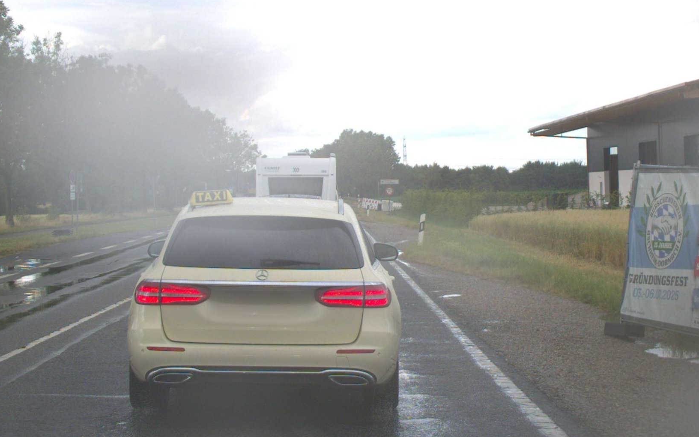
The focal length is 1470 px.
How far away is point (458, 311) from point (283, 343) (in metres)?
10.0

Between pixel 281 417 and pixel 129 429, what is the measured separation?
927 mm

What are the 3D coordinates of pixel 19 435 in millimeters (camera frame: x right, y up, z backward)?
(-2059, -1347, -9143)

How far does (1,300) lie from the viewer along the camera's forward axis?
21.7 m

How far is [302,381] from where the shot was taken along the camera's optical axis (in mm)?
8922

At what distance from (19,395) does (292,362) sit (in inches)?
123

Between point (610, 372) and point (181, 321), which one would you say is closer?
point (181, 321)

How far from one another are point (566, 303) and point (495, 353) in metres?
7.77

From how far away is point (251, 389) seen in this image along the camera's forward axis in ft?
28.9

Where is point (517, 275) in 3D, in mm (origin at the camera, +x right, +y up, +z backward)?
(3089, -1051, -27113)

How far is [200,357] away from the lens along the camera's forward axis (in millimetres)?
8896

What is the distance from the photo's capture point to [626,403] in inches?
443

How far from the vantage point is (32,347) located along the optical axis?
563 inches

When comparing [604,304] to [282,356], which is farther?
[604,304]

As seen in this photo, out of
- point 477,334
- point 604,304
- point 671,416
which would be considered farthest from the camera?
point 604,304

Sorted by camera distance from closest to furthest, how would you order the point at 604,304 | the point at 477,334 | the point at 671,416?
1. the point at 671,416
2. the point at 477,334
3. the point at 604,304

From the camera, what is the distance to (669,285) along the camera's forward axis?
53.9ft

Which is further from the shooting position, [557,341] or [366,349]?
[557,341]

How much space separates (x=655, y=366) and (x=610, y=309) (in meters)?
6.56

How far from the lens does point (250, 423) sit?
30.1 ft

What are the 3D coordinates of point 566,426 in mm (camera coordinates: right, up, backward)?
(1422, -1355, -9661)

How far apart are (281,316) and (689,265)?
26.6ft

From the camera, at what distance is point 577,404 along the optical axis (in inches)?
436
